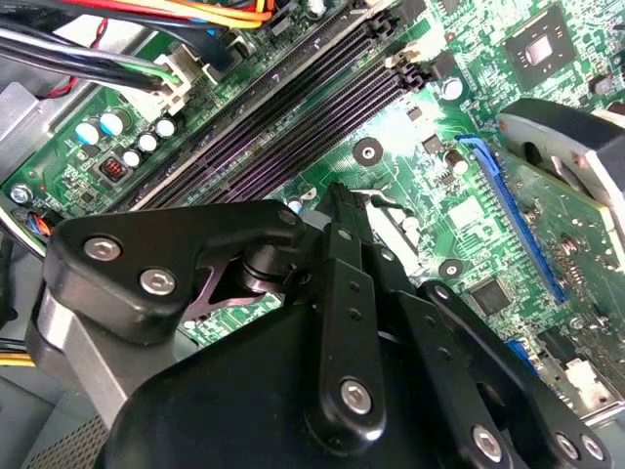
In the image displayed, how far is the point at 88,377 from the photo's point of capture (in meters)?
0.070

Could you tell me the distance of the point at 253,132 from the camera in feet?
0.473

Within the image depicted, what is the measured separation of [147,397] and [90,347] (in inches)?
0.79

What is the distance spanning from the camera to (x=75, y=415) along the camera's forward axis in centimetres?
19.2

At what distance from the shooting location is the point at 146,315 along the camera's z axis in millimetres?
67

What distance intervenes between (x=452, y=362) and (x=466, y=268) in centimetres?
11.6

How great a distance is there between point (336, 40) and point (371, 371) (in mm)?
86

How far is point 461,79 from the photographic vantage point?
14.5 cm

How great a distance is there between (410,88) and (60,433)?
0.743 ft

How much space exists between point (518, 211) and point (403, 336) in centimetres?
10.2

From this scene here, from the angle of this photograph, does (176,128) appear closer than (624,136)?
No

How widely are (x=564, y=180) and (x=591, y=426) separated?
5.97 inches

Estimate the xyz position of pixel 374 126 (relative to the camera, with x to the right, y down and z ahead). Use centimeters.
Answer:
(2.5, -4.2, 15.2)

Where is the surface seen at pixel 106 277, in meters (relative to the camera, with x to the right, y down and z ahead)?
(-0.036, 0.008, 0.067)

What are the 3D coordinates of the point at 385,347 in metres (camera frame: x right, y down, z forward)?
(0.017, 0.027, 0.090)

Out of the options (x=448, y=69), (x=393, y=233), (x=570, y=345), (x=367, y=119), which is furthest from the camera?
(x=570, y=345)

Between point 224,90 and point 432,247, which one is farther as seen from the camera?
point 432,247

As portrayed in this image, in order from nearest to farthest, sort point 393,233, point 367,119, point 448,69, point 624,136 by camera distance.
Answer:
point 624,136
point 448,69
point 367,119
point 393,233

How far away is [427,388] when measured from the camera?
0.076 metres

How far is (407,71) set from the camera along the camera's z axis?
128mm

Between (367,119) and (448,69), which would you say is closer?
(448,69)

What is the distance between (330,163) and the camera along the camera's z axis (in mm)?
158

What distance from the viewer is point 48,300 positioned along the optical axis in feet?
0.236
